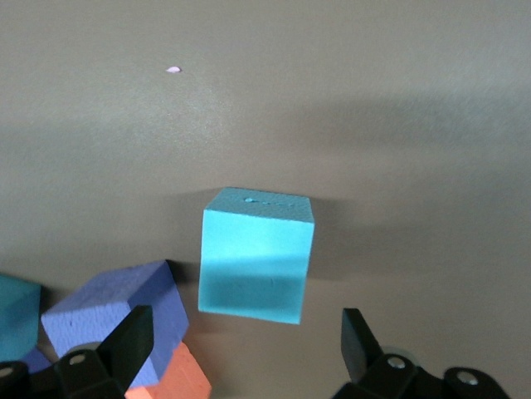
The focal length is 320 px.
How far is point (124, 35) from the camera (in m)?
0.21
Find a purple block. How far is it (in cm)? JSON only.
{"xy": [116, 312], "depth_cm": 19.1}
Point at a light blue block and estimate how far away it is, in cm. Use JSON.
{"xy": [255, 253], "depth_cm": 17.6}
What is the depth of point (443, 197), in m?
0.22
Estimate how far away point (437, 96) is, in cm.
20.3
